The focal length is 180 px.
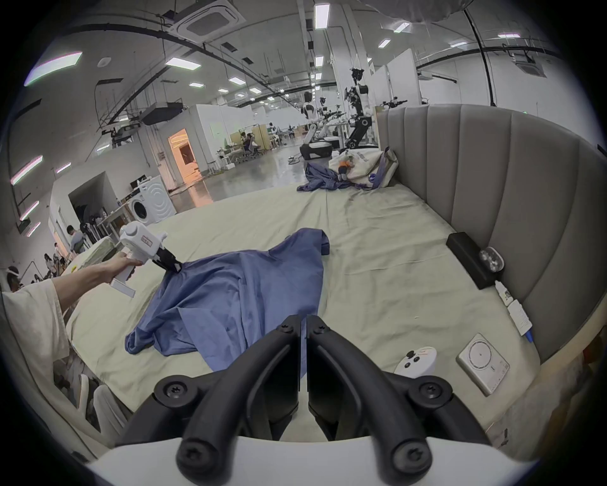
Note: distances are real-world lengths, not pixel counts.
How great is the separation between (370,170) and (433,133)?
36.2 centimetres

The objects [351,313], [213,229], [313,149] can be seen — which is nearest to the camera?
[351,313]

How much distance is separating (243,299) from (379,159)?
78.0 centimetres

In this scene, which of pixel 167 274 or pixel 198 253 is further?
pixel 198 253

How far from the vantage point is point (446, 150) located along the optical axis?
1.155 ft

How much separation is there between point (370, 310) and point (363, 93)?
243.7cm

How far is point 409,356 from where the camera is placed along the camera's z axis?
0.647ft

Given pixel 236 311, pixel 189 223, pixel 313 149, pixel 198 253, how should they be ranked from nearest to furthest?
pixel 236 311 → pixel 198 253 → pixel 189 223 → pixel 313 149

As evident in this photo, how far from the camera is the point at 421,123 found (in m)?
0.421

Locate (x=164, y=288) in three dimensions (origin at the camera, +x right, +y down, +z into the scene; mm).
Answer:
(-426, 138, 435)

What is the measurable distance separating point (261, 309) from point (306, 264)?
14.7 centimetres

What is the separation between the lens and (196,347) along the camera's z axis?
0.915 ft

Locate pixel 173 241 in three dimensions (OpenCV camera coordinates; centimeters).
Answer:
(-64.6, -0.8, 74.5)

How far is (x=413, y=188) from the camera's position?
23.98 inches

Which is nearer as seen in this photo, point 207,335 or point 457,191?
point 207,335

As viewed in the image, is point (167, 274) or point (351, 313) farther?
point (167, 274)

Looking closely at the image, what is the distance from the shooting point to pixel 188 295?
40.6cm

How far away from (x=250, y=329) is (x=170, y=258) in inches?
14.22

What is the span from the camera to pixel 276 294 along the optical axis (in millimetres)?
371

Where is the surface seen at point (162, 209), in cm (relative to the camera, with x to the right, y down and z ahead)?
(-251.4, -60.3, 253.3)

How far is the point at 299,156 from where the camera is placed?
419.0 cm

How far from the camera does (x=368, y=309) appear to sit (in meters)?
0.301

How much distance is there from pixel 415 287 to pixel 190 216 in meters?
1.196
